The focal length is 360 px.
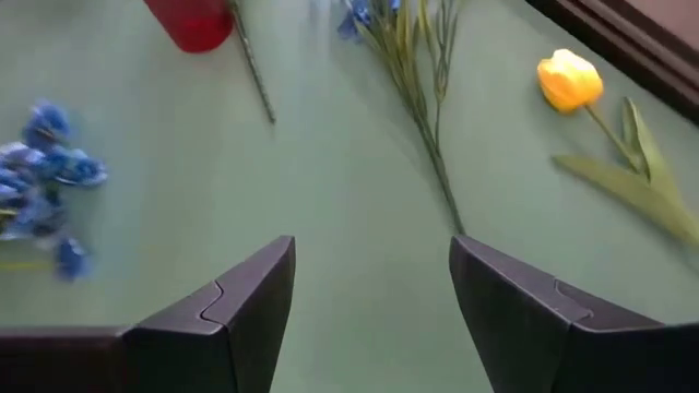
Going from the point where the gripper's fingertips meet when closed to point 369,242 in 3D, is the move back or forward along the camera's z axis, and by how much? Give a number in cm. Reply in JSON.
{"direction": "forward", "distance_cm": 13.9}

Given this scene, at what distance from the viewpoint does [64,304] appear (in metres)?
0.25

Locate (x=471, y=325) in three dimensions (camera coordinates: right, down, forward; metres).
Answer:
(0.032, 0.035, 0.092)

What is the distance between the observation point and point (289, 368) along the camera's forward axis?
0.23 m

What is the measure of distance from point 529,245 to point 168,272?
0.25 metres

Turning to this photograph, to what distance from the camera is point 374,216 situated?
25.4 cm

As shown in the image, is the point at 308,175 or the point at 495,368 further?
the point at 308,175

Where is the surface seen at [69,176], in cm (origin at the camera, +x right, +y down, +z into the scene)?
(-21.9, -1.3, 27.5)

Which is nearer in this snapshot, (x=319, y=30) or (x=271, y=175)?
(x=271, y=175)

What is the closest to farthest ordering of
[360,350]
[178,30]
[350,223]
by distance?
[360,350] → [350,223] → [178,30]

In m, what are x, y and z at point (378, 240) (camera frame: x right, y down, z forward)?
(0.022, 0.034, 0.248)

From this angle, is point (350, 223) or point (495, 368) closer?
point (495, 368)

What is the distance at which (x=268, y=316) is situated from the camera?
0.08 m

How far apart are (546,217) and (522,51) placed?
5.60 inches

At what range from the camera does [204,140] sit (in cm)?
29.2

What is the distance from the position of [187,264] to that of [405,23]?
9.82 inches

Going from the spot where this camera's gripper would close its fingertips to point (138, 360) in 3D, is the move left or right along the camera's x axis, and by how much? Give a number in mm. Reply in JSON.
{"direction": "left", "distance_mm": 33}

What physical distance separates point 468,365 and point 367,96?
20.8cm

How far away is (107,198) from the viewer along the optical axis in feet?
0.93

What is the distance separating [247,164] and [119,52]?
0.19 meters

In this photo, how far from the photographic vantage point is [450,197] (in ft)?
0.83

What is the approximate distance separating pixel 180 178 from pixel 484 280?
10.26 inches

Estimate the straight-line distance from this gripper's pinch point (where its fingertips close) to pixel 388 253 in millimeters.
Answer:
138

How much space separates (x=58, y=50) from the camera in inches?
13.65

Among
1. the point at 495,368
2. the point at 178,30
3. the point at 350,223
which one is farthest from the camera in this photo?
the point at 178,30

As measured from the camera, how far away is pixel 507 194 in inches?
9.83

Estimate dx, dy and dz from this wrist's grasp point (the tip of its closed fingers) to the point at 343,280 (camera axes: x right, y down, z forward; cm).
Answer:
(-1.3, 4.1, 13.2)
